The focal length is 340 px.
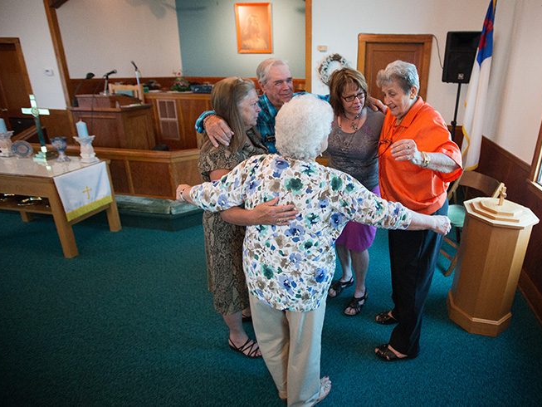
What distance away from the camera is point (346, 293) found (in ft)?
8.45

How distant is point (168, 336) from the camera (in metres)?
2.23

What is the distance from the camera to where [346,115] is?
1980 mm

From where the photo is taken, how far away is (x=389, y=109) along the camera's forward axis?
173cm

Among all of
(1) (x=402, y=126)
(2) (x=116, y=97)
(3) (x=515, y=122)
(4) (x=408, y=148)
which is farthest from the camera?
(2) (x=116, y=97)

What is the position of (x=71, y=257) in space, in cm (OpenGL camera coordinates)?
(-188, -51, -325)

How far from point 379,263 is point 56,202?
9.61 ft

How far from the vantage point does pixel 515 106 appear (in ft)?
10.2

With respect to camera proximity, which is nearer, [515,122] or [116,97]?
[515,122]

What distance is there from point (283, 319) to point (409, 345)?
883 mm

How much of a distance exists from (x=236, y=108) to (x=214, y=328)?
148 centimetres

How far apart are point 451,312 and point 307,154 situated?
69.9 inches

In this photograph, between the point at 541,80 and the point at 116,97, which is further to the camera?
the point at 116,97

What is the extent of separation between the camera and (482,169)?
13.2 ft

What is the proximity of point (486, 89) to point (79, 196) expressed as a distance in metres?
4.58

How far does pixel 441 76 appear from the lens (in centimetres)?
489

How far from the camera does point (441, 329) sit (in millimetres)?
2199

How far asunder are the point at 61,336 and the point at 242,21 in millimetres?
8059

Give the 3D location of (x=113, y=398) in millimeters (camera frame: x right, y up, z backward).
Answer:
(-834, -1031, -1813)

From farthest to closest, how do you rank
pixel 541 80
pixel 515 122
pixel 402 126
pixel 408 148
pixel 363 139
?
pixel 515 122, pixel 541 80, pixel 363 139, pixel 402 126, pixel 408 148

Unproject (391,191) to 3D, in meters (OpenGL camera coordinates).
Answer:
(0.61, 0.06, -1.72)

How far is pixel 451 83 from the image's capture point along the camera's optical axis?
15.9ft

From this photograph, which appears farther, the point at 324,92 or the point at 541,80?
the point at 324,92
